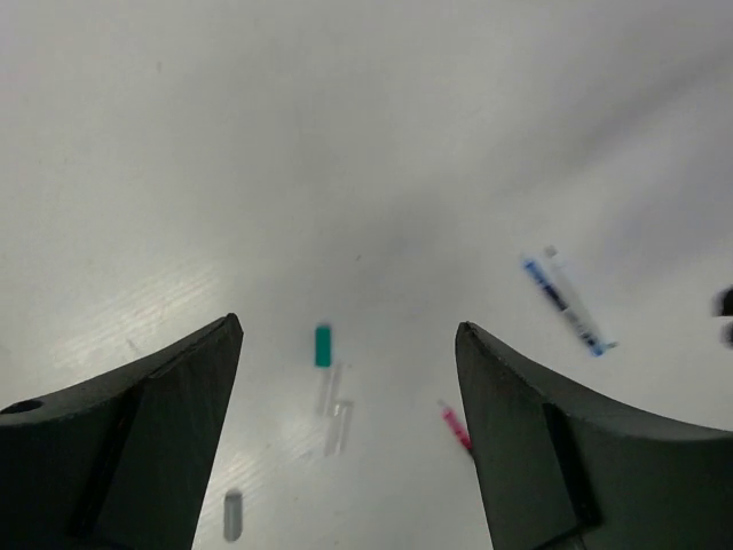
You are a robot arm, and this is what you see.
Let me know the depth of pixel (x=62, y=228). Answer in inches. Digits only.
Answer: 12.4
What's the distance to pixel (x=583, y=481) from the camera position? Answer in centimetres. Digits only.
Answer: 6.4
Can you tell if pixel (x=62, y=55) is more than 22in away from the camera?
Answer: No
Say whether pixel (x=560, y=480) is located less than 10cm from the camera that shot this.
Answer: Yes
